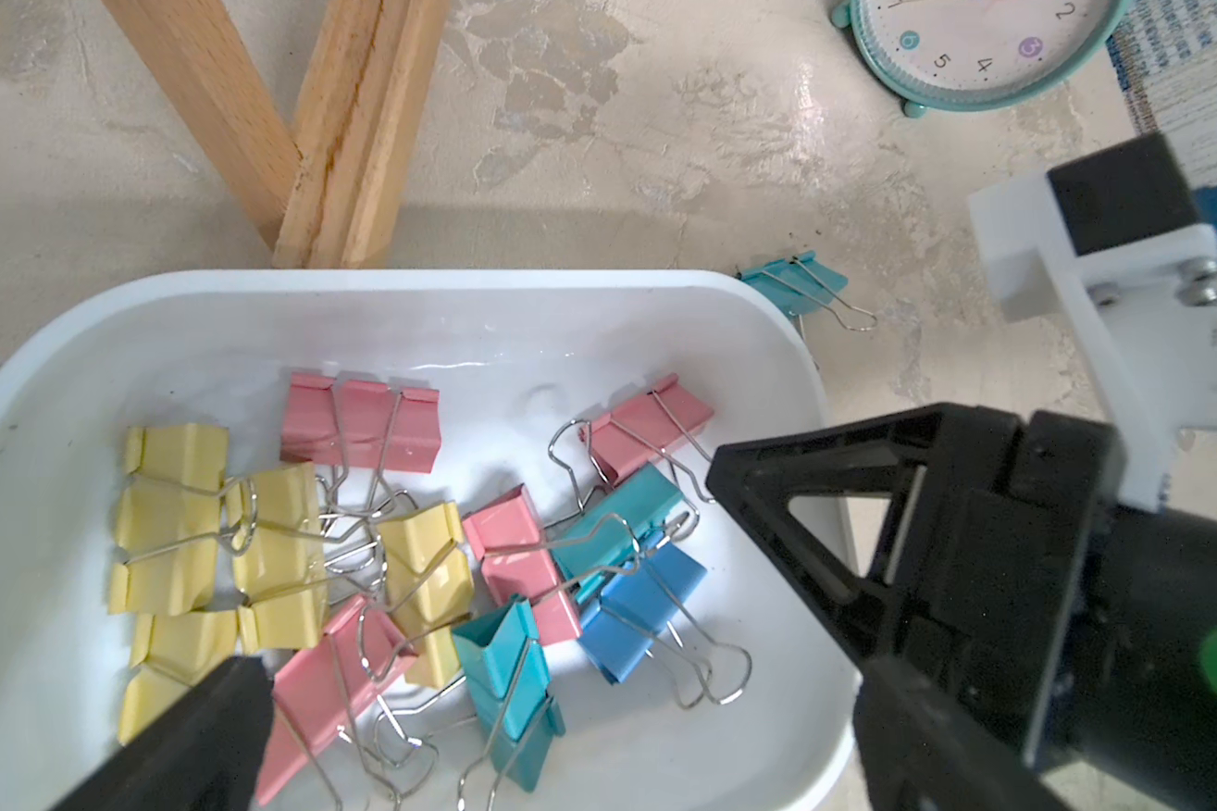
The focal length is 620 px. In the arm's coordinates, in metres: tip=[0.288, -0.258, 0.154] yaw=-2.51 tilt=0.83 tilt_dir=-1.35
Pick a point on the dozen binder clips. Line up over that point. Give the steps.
Dozen binder clips: at (385, 565)
Going straight down, the gripper lands at: (425, 602)
Gap right in the image ≈ -0.011 m
Gap up in the image ≈ 0.010 m
Image right, in the arm's axes = (cos(yaw), sin(yaw)) = (cos(-2.51), sin(-2.51)) = (-0.807, -0.590)
Image up, in the arm's axes = (-sin(yaw), cos(yaw)) = (0.590, -0.807)
Move = gap right × image right + gap up × image up = -0.011 × (-0.807, -0.590) + 0.010 × (0.590, -0.807) = (0.015, -0.002) m
Goal = tip + move = (0.288, -0.258) + (0.015, -0.002) = (0.303, -0.260) m
Distance to move = √(0.015² + (-0.002)²) = 0.015 m
Lined up before the move (within 0.02 m)? 0.015 < 0.02, so yes
